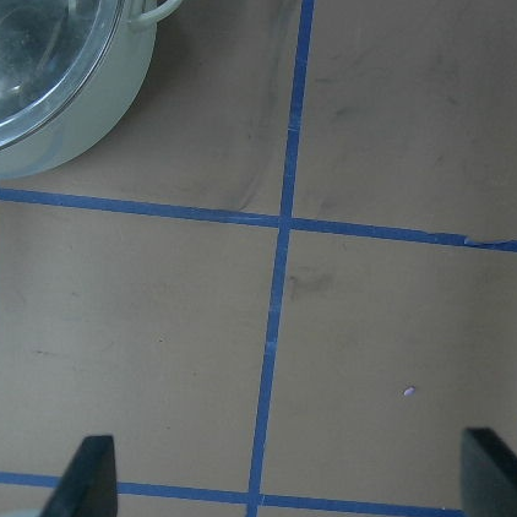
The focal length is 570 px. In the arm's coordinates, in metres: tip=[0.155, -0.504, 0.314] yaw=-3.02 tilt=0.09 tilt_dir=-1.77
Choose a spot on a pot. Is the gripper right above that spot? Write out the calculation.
Pot: pixel (123, 87)
Going straight down, the gripper lands at: (248, 299)
Error right in the picture ≈ -0.086 m
Error up in the picture ≈ 0.158 m
Picture right, in the arm's axes = (cos(yaw), sin(yaw)) = (cos(-3.02), sin(-3.02)) = (-0.993, -0.121)
Picture up, in the arm's axes = (-sin(yaw), cos(yaw)) = (0.121, -0.993)
Move = error right × picture right + error up × picture up = -0.086 × (-0.993, -0.121) + 0.158 × (0.121, -0.993) = (0.105, -0.146) m
Goal = tip + move = (0.155, -0.504) + (0.105, -0.146) = (0.260, -0.650) m
Distance to move = √(0.105² + (-0.146)²) = 0.180 m
Lined up (within 0.02 m)? 0.180 ≥ 0.02, so no
